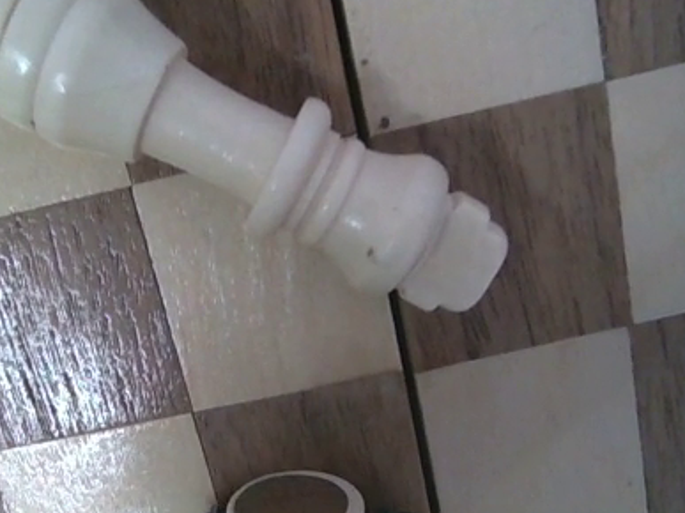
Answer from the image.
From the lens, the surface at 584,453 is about 3.7 inches away.
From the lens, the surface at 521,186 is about 3.4 inches away.
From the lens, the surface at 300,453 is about 3.6 inches away.
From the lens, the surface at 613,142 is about 3.4 inches away.
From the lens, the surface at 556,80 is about 3.3 inches away.
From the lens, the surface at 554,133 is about 3.4 inches away.
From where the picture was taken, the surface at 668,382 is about 3.7 inches away.
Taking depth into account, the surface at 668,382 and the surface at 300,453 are 1.9 inches apart.
